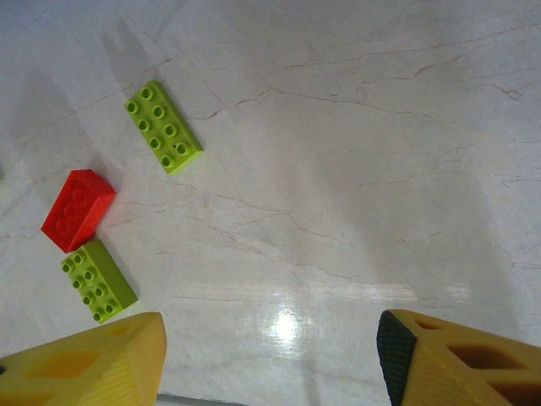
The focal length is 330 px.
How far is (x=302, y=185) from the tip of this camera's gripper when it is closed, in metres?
0.15

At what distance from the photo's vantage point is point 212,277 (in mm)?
262

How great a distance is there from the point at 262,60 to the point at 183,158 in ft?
0.29

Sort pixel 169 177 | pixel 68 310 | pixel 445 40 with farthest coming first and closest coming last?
1. pixel 68 310
2. pixel 169 177
3. pixel 445 40

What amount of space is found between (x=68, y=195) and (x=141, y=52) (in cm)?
12.7

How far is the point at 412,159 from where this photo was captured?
0.685ft

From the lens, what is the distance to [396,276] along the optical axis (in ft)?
0.73

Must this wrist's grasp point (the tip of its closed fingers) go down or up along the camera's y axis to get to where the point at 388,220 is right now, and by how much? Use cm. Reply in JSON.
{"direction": "up", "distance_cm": 2.4}

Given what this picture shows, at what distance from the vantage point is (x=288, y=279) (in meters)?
0.24

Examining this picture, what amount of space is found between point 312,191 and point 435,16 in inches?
5.01

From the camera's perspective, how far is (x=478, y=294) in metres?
0.21

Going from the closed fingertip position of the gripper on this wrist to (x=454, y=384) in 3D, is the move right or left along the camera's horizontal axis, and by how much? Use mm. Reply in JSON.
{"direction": "right", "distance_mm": 32}

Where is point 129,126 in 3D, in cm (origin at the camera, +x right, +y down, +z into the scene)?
(-10.8, -6.2, 26.2)

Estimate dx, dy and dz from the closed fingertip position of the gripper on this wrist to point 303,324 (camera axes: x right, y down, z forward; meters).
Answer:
(0.026, 0.055, 0.155)

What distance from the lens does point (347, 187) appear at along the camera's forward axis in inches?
8.75

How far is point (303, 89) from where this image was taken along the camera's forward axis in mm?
220

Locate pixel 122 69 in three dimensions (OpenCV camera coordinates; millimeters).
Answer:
(-111, -104, 255)

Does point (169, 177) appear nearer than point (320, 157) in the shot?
No

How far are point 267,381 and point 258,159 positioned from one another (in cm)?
17.6

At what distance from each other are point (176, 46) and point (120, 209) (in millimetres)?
136

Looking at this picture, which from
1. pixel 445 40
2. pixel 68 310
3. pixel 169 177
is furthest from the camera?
pixel 68 310

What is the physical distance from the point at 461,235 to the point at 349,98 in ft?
0.37

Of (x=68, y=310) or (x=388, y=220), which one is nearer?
(x=388, y=220)

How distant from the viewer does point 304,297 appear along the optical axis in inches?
9.60

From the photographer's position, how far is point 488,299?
0.21 metres

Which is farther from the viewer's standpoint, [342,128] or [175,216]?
[175,216]

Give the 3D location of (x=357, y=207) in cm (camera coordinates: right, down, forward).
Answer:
(6.1, 0.2, 22.3)
